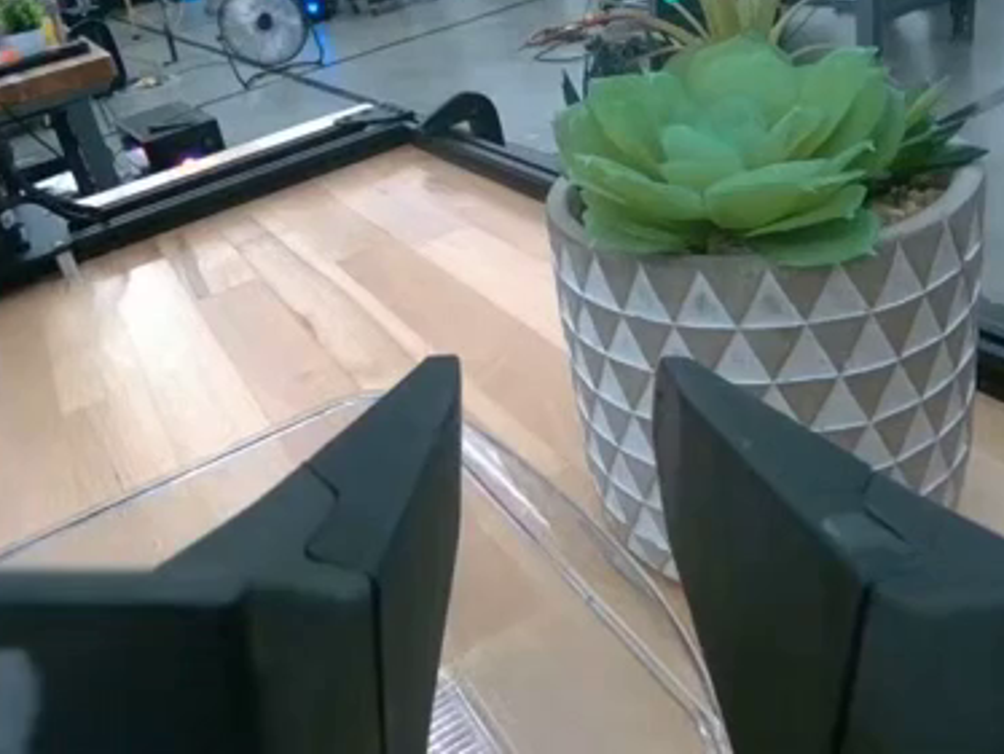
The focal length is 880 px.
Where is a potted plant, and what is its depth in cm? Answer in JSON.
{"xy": [763, 202], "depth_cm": 21.1}
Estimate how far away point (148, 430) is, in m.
0.451
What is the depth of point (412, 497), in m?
0.071
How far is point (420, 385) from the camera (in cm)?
9.5
